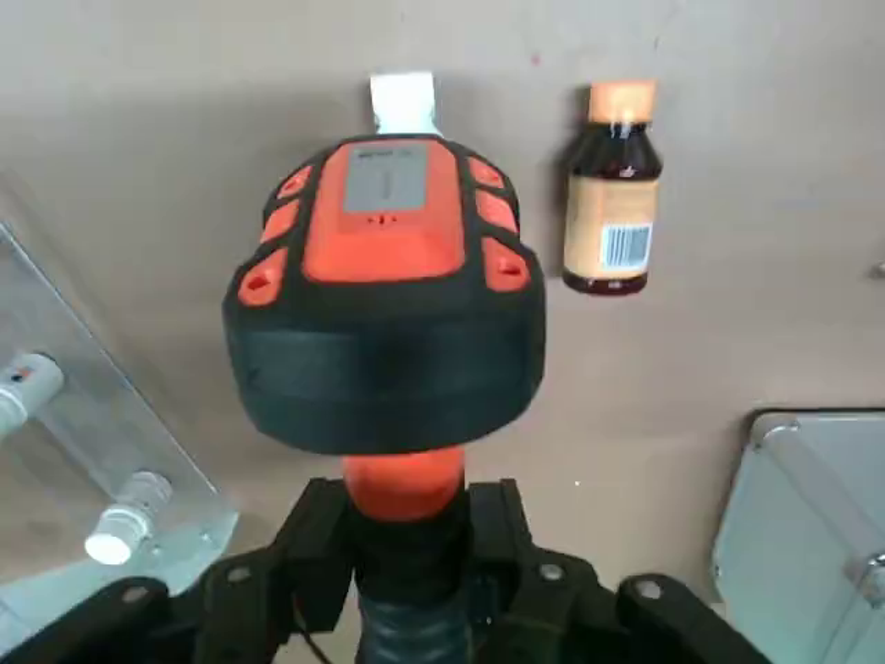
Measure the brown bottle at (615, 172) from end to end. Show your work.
Physical size ≈ 9.6 cm
Edge pixels: (601, 293), (627, 82)
Apparent size = √((627 - 601)² + (293 - 82)²) = 213 px
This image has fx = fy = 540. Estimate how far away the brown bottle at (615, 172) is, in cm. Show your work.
Distance from the camera = focal length · physical size / apparent size = 540 · 9.6 / 213 = 24.3 cm
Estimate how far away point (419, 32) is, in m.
0.249
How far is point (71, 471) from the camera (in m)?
0.377
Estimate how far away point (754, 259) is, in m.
0.304
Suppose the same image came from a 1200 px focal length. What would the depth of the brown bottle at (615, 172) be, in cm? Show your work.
Distance from the camera = focal length · physical size / apparent size = 1200 · 9.6 / 213 = 54.1 cm
